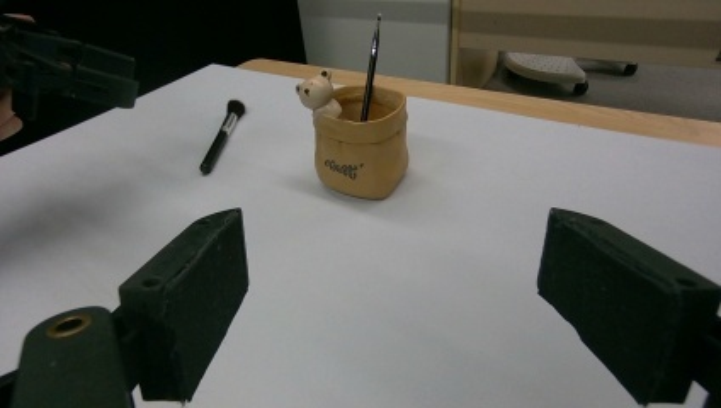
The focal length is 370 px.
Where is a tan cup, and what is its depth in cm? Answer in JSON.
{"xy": [361, 148], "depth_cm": 28.9}
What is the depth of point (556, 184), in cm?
31.3
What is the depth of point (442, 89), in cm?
53.1
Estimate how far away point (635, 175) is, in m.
0.311
